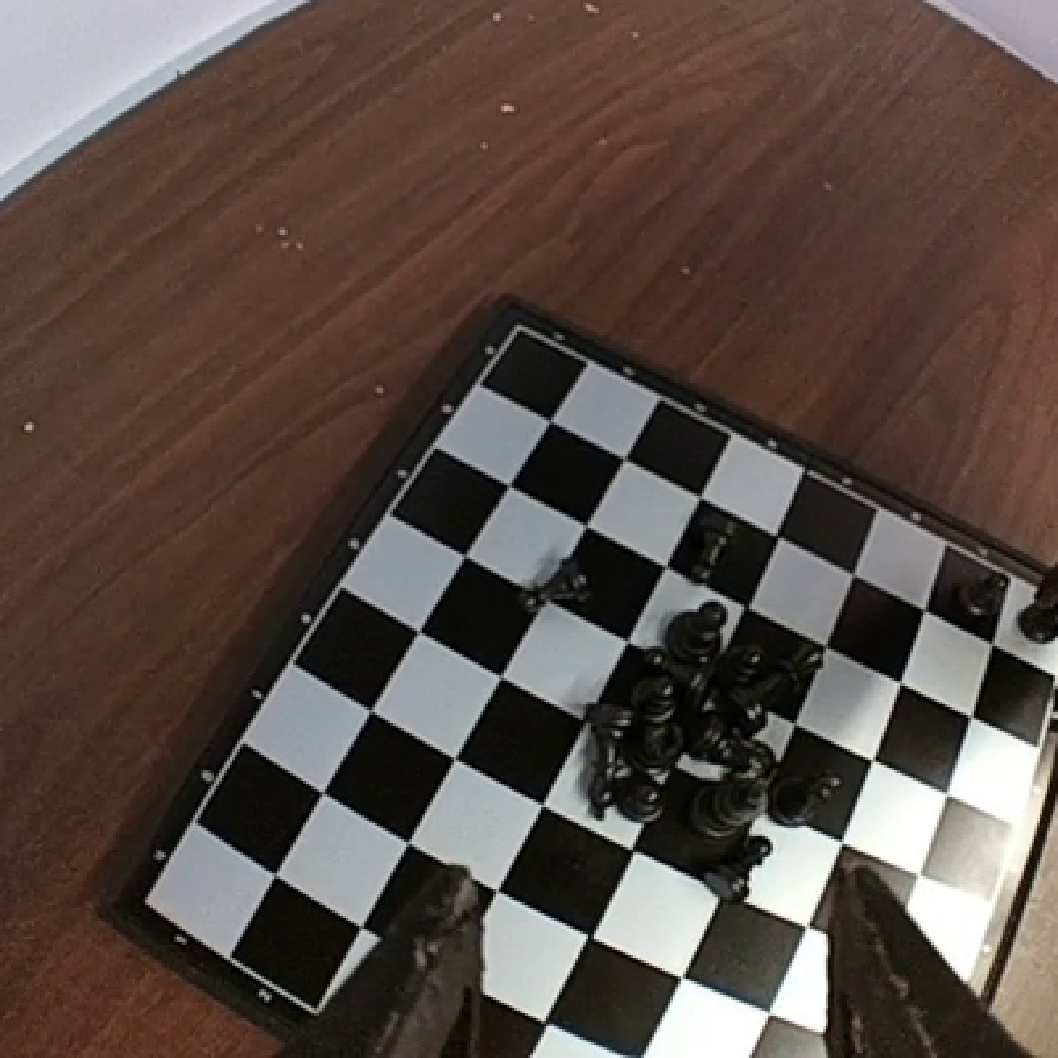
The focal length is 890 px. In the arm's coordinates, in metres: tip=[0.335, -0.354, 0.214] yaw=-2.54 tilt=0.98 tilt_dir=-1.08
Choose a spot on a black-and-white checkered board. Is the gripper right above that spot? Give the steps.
Black-and-white checkered board: pixel (410, 742)
Going straight down, the gripper lands at: (563, 924)
Error right in the image ≈ -0.052 m
Error up in the image ≈ 0.055 m
Image right, in the arm's axes = (cos(yaw), sin(yaw)) = (cos(-2.54), sin(-2.54)) = (-0.824, -0.566)
Image up, in the arm's axes = (-sin(yaw), cos(yaw)) = (0.566, -0.824)
Move = error right × image right + error up × image up = -0.052 × (-0.824, -0.566) + 0.055 × (0.566, -0.824) = (0.074, -0.016) m
Target = tip + move = (0.335, -0.354) + (0.074, -0.016) = (0.409, -0.370) m
Length of the move = √(0.074² + (-0.016)²) = 0.076 m
Lined up (within 0.02 m)? 0.076 ≥ 0.02, so no
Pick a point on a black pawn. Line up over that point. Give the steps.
Black pawn: pixel (798, 795)
Going straight down, the gripper lands at: (563, 924)
Error right in the image ≈ 0.074 m
Error up in the image ≈ 0.043 m
Image right, in the arm's axes = (cos(yaw), sin(yaw)) = (cos(-2.54), sin(-2.54)) = (-0.824, -0.566)
Image up, in the arm's axes = (-sin(yaw), cos(yaw)) = (0.566, -0.824)
Move = error right × image right + error up × image up = 0.074 × (-0.824, -0.566) + 0.043 × (0.566, -0.824) = (-0.037, -0.077) m
Target = tip + move = (0.335, -0.354) + (-0.037, -0.077) = (0.298, -0.431) m
Length of the move = √((-0.037)² + (-0.077)²) = 0.085 m
Lined up to begin with (within 0.02 m)? 0.085 ≥ 0.02, so no
